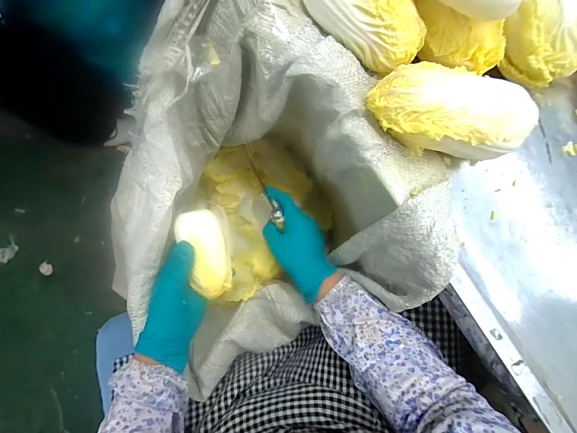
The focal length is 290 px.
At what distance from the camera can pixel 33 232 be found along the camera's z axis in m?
1.05

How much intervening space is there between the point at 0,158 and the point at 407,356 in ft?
4.72

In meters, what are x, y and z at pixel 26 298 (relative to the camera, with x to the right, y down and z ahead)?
(-0.945, 0.297, 1.038)

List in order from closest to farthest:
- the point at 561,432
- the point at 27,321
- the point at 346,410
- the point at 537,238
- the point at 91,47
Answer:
the point at 561,432, the point at 537,238, the point at 346,410, the point at 91,47, the point at 27,321

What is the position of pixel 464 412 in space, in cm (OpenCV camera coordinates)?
(16.3, 18.2, 26.6)

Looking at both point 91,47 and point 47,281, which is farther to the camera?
point 47,281

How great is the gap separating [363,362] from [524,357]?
0.15 m

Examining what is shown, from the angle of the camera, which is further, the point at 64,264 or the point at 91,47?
the point at 64,264

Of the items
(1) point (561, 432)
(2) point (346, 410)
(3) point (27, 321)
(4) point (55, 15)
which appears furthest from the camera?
(3) point (27, 321)

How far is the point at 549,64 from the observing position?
278 millimetres

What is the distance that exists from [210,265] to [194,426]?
0.784 ft

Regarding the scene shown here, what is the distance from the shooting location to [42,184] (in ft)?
3.43

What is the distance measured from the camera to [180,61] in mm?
309

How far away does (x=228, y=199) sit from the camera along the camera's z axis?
23.16 inches

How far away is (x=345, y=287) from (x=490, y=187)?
0.19 metres

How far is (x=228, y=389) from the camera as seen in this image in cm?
41.3

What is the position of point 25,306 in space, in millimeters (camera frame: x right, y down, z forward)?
(-945, 323, 1034)

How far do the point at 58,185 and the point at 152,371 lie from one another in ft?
3.40

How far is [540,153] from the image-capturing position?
31.6 cm

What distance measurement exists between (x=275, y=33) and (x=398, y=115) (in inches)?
5.63

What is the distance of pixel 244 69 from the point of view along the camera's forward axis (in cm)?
33.5

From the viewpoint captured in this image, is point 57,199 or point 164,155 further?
point 57,199

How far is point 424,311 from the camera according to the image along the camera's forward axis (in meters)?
0.37
